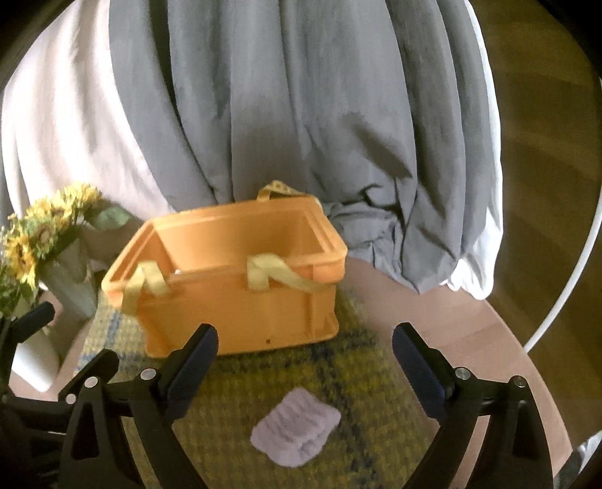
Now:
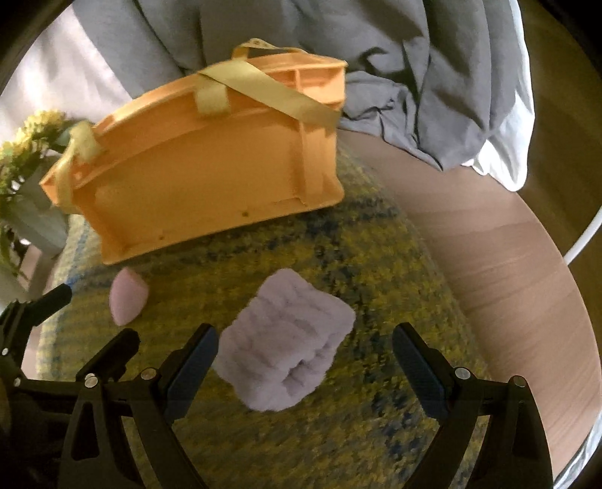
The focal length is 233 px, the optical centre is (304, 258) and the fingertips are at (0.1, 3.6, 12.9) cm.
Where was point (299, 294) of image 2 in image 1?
[309, 405]
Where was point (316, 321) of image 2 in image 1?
[318, 420]
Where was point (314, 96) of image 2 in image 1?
[324, 277]
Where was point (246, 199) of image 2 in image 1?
[270, 332]
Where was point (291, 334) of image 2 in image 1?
[303, 425]
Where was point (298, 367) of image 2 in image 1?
[307, 443]
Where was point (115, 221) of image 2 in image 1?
[165, 330]
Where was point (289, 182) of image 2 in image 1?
[300, 323]
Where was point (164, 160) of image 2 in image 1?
[215, 304]
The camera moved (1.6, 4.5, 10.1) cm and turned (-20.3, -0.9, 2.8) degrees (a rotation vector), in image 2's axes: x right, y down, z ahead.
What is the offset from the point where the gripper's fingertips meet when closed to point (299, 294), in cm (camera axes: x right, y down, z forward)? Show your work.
Same point in image 1: (309, 405)
Lens distortion: too large to triangulate
Depth ≈ 13.0 cm
Right of the camera = (x - centre x) × depth / focal length = (299 - 304) × 13.0 / 233 = -0.3 cm
Down from the camera = (y - centre y) × depth / focal length = (294 - 258) × 13.0 / 233 = 2.0 cm
From the fingertips = (right, down, depth) - fingertips = (-0.3, 2.0, 13.0) - (0.1, 3.6, 12.9) = (-0.4, -1.6, 0.1) cm
Between the fingers? maybe
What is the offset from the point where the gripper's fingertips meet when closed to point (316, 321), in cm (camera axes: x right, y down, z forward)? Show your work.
Same point in image 1: (318, 420)
Lens distortion: too large to triangulate
Depth ≈ 11.8 cm
Right of the camera = (x - centre x) × depth / focal length = (316 - 304) × 11.8 / 233 = 0.6 cm
Down from the camera = (y - centre y) × depth / focal length = (321 - 258) × 11.8 / 233 = 3.2 cm
From the fingertips = (right, down, depth) - fingertips = (0.6, 3.2, 11.8) - (0.1, 3.6, 12.9) = (0.5, -0.4, -1.1) cm
Between the fingers? yes
